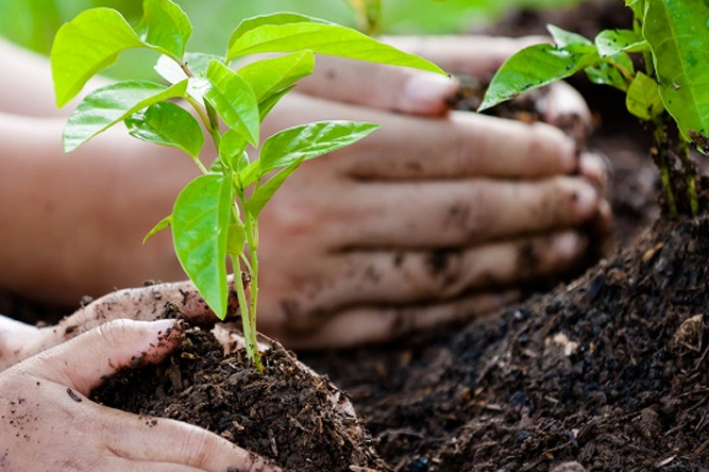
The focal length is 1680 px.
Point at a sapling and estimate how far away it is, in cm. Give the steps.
Position in the image: (212, 117)
Edge pixels: (113, 10), (262, 369)
Apparent span = √((262 - 113)² + (369 - 10)²) = 389 px
True span ≈ 11.5 cm
Distance from the camera = focal length · true span / apparent span = 1680 · 11.5 / 389 = 49.7 cm
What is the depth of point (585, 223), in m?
0.749
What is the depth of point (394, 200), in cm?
70.2
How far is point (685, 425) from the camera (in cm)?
53.2
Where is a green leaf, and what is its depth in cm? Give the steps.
Position in the image: (317, 41)
Edge pixels: (235, 31), (444, 72)
Apparent span = √((444 - 235)² + (72 - 31)²) = 213 px
True span ≈ 6.3 cm
Distance from the camera = focal length · true span / apparent span = 1680 · 6.3 / 213 = 49.7 cm
